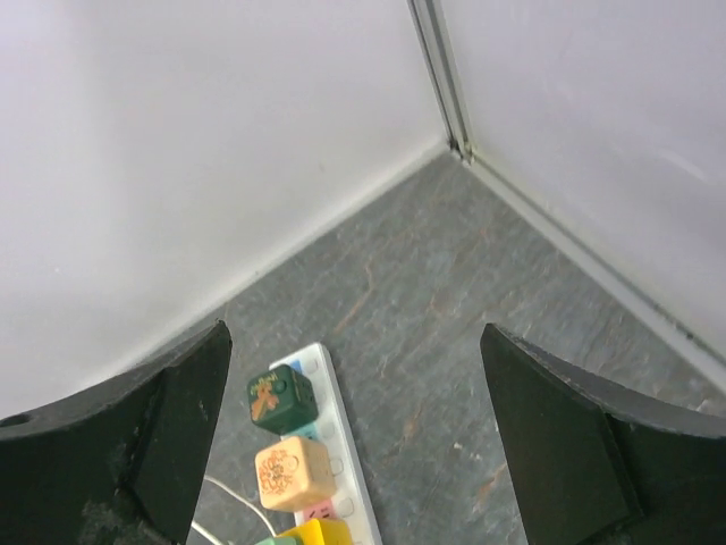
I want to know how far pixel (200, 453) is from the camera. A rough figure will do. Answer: 12 cm.
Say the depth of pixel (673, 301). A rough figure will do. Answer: 45 cm.
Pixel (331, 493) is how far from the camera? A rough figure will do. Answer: 46 cm.
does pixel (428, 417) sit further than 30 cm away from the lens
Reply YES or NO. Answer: YES.
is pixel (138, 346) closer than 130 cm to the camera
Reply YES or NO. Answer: YES.
